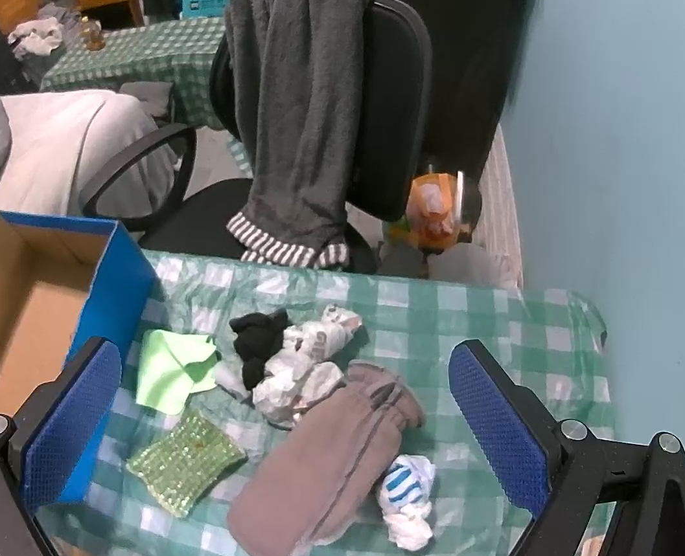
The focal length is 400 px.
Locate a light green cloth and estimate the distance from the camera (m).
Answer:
(169, 368), 0.401 m

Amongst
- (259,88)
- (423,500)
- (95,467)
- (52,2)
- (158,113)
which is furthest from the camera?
(52,2)

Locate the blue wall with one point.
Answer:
(655, 135)

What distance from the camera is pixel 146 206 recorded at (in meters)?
1.31

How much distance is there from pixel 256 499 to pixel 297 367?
0.13 m

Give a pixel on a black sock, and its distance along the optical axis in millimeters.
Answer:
(257, 340), 396 millimeters

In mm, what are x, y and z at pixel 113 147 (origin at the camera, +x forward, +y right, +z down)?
(1082, -728, -409)

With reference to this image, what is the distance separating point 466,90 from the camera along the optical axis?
0.98m

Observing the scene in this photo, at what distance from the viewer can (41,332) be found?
42.2 cm

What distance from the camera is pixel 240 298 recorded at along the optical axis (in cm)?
45.9

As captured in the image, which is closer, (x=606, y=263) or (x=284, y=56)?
(x=606, y=263)

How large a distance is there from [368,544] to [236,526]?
12.8 cm

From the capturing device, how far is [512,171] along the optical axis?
0.93m

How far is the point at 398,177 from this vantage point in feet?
1.89

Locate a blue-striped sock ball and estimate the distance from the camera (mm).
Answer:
(406, 498), 312 mm

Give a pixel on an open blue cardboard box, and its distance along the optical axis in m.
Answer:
[118,291], 0.387 m

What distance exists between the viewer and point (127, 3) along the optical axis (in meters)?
1.72

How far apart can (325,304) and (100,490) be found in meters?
0.34

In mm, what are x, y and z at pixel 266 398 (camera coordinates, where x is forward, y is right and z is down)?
(372, -70, 118)

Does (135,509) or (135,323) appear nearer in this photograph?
(135,509)

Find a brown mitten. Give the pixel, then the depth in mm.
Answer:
[332,467], 316 mm

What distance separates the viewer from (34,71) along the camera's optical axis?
1455mm

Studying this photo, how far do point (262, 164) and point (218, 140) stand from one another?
3.393ft
